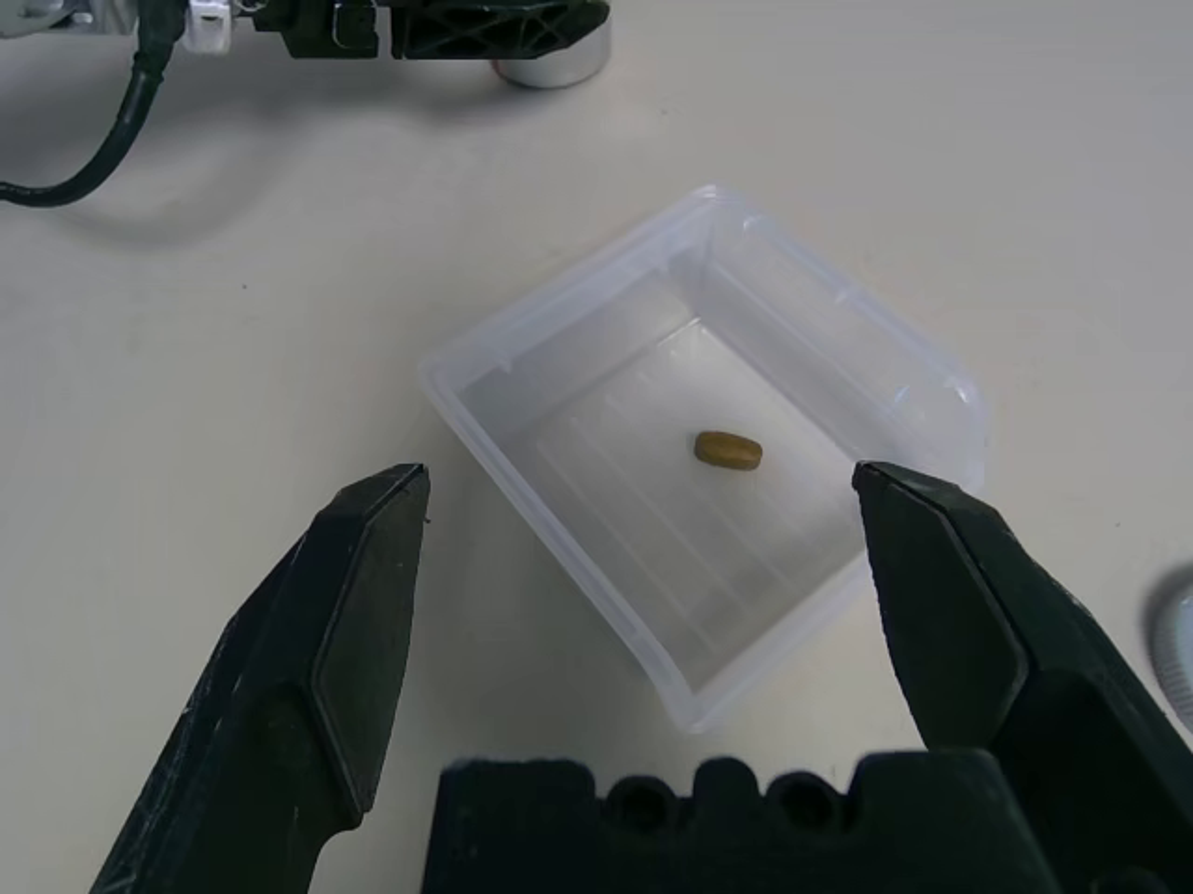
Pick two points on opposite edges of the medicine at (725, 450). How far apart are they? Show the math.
Physical size ≈ 1.9 cm
Edge pixels: (693, 445), (761, 456)
Size in the image = sqrt((761 - 693)^2 + (456 - 445)^2) = 69 px
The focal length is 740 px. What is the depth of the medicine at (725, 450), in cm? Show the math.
Depth = focal length * physical size / size in the image = 740 * 1.9 / 69 = 20.4 cm
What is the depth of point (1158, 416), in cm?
21.8
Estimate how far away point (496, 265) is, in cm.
26.8
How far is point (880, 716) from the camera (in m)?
0.176
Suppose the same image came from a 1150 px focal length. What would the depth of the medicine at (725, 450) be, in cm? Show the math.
Depth = focal length * physical size / size in the image = 1150 * 1.9 / 69 = 31.7 cm
